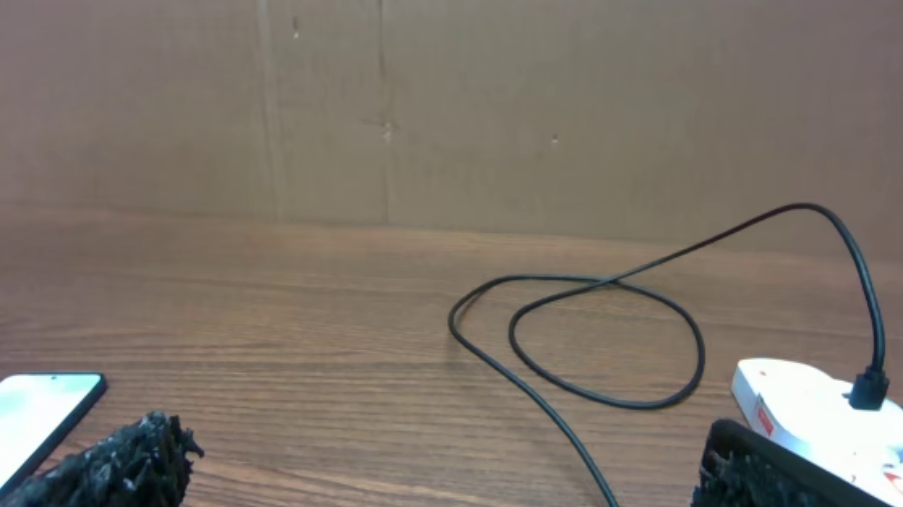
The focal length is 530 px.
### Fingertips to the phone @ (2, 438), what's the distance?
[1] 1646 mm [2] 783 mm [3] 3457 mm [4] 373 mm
4

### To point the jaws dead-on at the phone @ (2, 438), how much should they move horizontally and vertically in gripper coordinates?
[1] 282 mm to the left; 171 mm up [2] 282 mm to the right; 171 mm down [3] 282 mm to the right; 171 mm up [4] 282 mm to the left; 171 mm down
4

